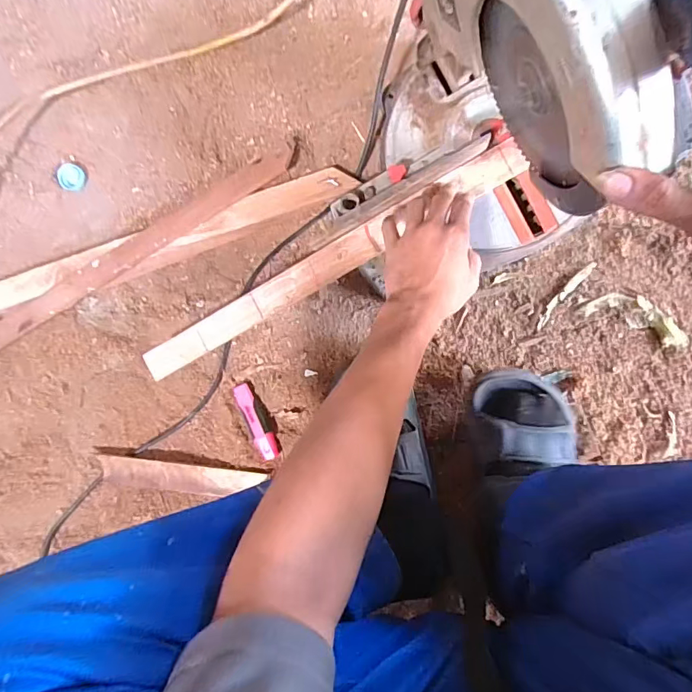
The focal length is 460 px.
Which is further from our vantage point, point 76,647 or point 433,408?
point 433,408

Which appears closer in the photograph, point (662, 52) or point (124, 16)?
point (662, 52)

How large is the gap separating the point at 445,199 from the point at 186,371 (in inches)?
15.53

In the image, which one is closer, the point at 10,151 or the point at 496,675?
the point at 496,675

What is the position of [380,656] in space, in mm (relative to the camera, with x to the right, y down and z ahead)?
(26, 236, 346)

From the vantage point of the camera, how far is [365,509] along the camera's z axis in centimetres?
28.9

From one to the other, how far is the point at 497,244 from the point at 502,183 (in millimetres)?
64

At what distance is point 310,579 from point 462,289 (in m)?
0.278

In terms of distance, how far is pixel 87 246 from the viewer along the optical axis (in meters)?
0.599

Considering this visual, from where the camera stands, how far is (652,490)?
0.275m

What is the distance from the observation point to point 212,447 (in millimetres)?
617

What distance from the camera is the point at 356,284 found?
1.852 ft

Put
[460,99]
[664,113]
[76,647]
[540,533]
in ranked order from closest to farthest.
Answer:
[76,647], [664,113], [540,533], [460,99]

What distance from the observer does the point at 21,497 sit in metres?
0.669

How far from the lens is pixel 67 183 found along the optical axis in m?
0.594

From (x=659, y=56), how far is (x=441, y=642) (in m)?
0.417

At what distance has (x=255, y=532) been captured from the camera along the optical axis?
0.860 feet

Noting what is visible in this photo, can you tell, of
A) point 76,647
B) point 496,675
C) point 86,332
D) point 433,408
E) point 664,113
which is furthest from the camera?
point 86,332

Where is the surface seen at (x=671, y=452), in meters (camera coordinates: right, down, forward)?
(0.358, 0.117, 0.501)

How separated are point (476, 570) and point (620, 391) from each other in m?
0.261

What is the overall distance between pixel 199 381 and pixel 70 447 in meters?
0.220

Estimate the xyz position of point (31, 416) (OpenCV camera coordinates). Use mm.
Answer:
(-453, 101, 655)

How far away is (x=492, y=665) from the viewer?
33.5 centimetres
